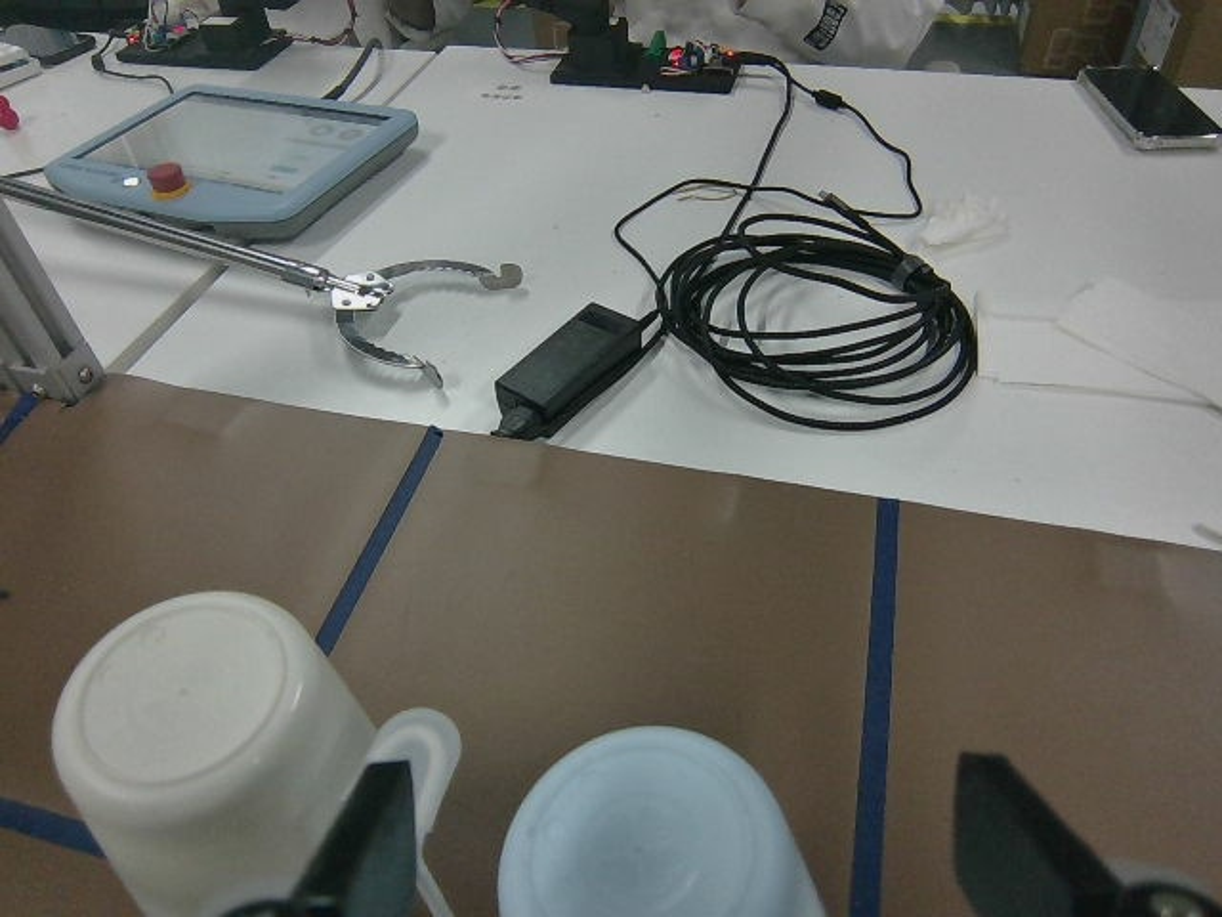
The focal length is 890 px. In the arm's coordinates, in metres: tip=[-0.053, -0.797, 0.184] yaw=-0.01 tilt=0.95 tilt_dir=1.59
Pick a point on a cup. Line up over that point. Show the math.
Cup: pixel (652, 822)
Spot straight below the gripper: (680, 839)
Offset right in the image ≈ -0.006 m
Offset up in the image ≈ 0.004 m
Image right, in the arm's axes = (cos(yaw), sin(yaw)) = (cos(-0.01), sin(-0.01)) = (1.000, -0.010)
Image up, in the arm's axes = (-sin(yaw), cos(yaw)) = (0.010, 1.000)
Move = offset right × image right + offset up × image up = -0.006 × (1.000, -0.010) + 0.004 × (0.010, 1.000) = (-0.006, 0.004) m
Target = tip + move = (-0.053, -0.797) + (-0.006, 0.004) = (-0.059, -0.793) m
Length of the move = √((-0.006)² + 0.004²) = 0.007 m
Lined up already (within 0.02 m)? 0.007 < 0.02, so yes
